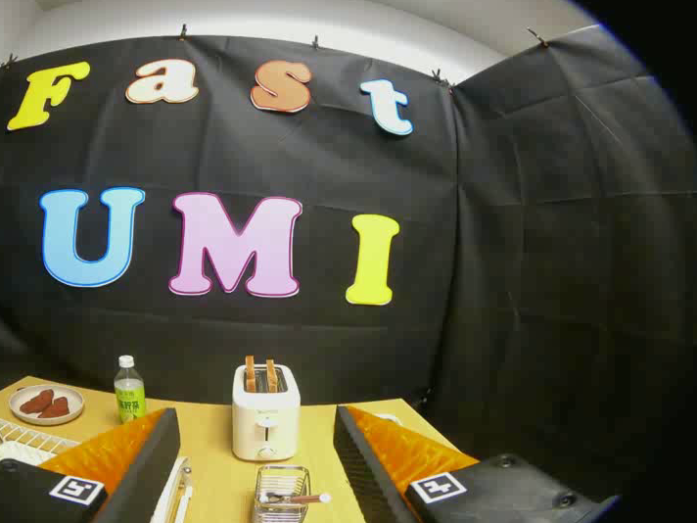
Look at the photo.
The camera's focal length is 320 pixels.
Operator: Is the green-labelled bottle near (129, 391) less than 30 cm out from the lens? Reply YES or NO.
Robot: NO
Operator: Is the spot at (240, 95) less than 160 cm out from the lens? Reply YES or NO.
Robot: YES
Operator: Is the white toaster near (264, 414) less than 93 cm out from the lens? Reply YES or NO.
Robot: YES
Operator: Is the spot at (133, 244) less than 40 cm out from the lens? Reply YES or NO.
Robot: NO
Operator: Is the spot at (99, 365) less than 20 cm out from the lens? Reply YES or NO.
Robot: NO
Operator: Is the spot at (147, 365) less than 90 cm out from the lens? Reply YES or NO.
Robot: YES
